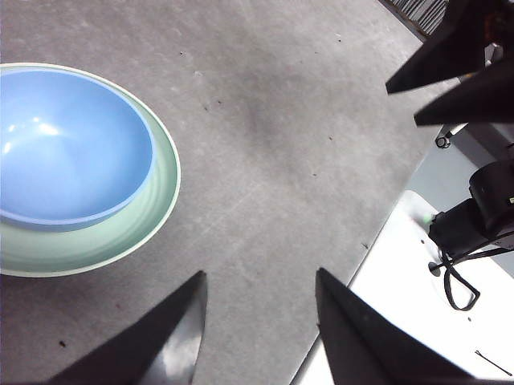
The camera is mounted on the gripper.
In the wrist camera image, what side-to-side and up-down translation aligns the tool tip with the blue bowl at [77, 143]? In meters, please.
Answer: left by 0.154m / up by 0.003m
How far away is the green plate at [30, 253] from the hand's fingertips? In meters, please.
Answer: about 0.193m
Distance from the jaw tips to the blue bowl along the approach axis? In meters, please.
Answer: about 0.193m
